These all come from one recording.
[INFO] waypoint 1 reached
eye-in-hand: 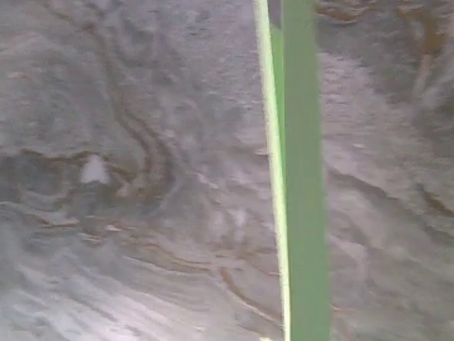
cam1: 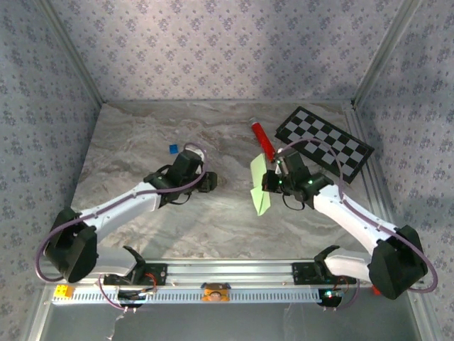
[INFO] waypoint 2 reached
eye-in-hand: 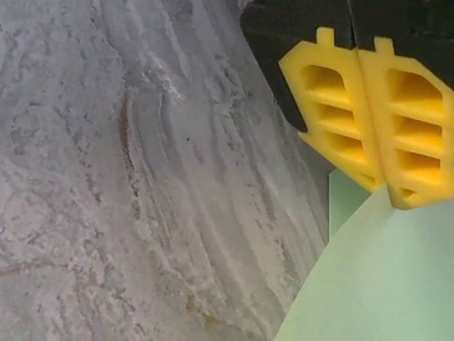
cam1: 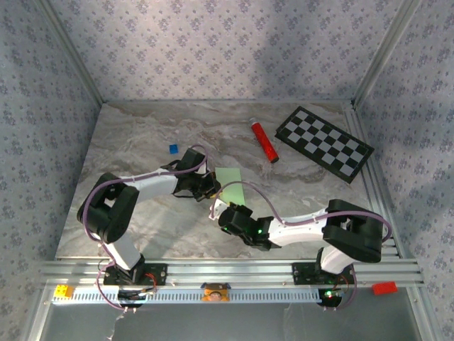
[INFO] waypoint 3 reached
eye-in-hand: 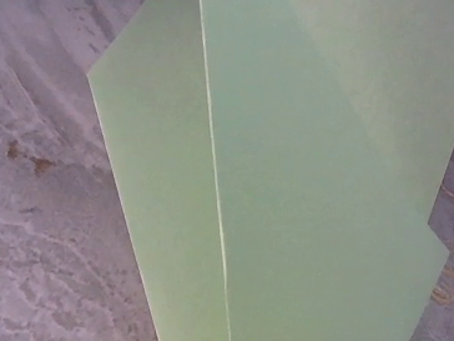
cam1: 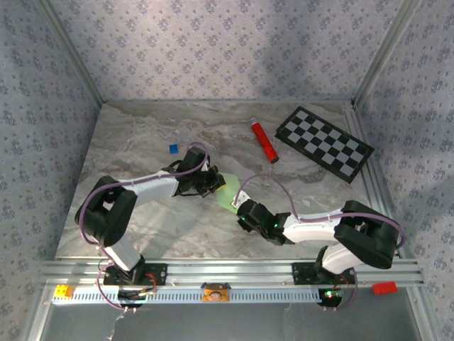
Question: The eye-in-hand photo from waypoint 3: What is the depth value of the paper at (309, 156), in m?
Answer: The camera is 0.100 meters from the paper at (309, 156).

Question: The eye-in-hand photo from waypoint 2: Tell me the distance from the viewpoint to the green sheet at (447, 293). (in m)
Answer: Depth: 0.152 meters.

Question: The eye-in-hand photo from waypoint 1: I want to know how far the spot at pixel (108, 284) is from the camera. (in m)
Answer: I'd say 0.282 meters.

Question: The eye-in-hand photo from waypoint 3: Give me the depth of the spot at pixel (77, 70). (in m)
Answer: The spot at pixel (77, 70) sits about 0.135 meters away.

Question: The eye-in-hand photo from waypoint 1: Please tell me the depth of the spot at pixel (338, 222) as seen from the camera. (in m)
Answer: 0.216 meters.

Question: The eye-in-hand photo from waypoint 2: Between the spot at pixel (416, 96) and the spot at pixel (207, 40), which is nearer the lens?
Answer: The spot at pixel (416, 96) is the nearer one.

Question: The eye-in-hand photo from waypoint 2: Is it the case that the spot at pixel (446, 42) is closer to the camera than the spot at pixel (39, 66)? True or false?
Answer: true

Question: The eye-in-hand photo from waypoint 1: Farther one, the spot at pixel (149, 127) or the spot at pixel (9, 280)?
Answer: The more distant is the spot at pixel (9, 280).

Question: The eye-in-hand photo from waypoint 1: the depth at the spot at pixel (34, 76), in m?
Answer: 0.343 meters.

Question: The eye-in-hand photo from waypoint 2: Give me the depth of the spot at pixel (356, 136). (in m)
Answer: Maybe 0.110 meters.

